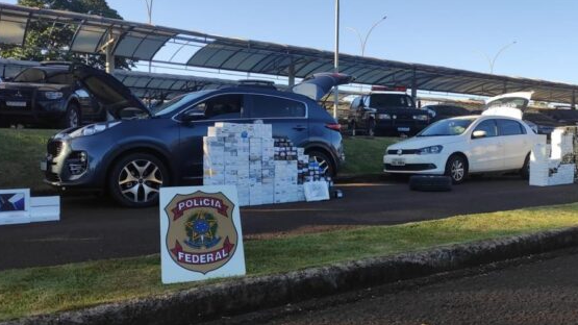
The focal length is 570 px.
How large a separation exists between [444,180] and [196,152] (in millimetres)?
4945

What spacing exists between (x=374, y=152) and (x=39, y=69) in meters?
8.38

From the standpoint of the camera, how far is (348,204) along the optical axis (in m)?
8.88

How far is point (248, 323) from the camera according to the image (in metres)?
3.87

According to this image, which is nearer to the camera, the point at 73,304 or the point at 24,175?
the point at 73,304

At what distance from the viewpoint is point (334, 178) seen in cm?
1161

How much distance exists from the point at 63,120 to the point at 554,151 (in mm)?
10878

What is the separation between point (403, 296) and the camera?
4.44 meters

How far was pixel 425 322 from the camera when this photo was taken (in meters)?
3.87

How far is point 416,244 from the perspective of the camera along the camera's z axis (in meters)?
5.43

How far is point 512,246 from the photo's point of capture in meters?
5.65

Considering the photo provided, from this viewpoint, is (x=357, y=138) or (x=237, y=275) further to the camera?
(x=357, y=138)

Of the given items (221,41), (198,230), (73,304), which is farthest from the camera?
(221,41)

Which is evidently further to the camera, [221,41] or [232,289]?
[221,41]

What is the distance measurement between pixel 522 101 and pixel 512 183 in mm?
6496

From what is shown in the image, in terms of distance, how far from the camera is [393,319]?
3932 mm

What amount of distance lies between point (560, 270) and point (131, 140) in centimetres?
579

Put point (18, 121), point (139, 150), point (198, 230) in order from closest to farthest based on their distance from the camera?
point (198, 230)
point (139, 150)
point (18, 121)

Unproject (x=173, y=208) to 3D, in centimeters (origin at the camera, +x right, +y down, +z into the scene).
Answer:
(-87, 35, 432)

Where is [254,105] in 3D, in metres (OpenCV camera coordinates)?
(-0.57, -0.94, 9.52)

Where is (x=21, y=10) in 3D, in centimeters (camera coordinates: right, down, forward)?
(-914, -518, 1976)

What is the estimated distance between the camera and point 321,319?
155 inches

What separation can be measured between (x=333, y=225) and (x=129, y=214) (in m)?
2.82
